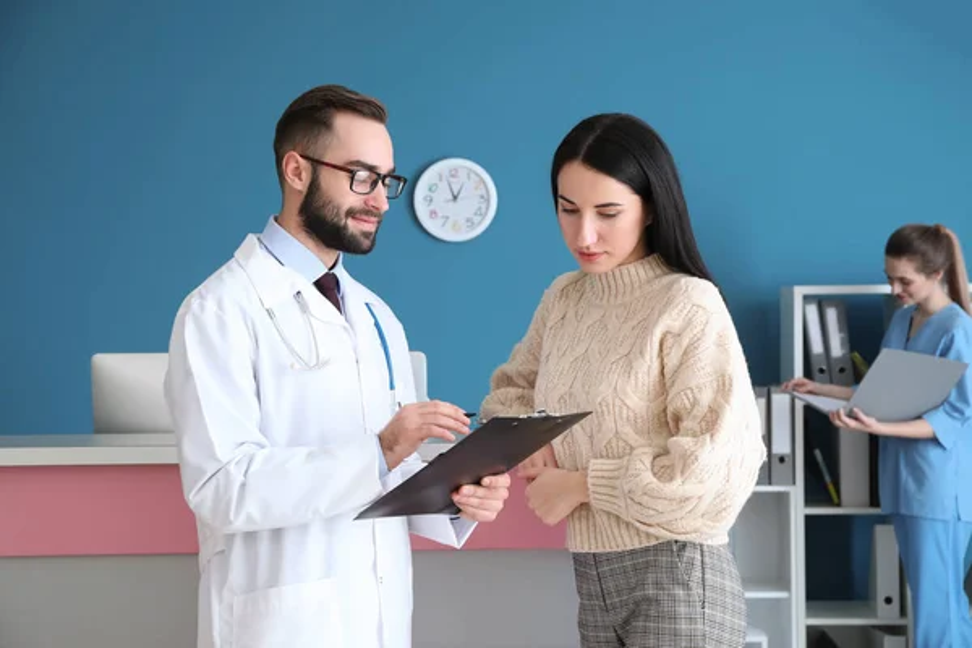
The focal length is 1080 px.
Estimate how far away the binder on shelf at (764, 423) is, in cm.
403.1
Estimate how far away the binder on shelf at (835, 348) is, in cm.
421.1
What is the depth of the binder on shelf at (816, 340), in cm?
421.5
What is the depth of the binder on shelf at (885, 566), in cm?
414.5
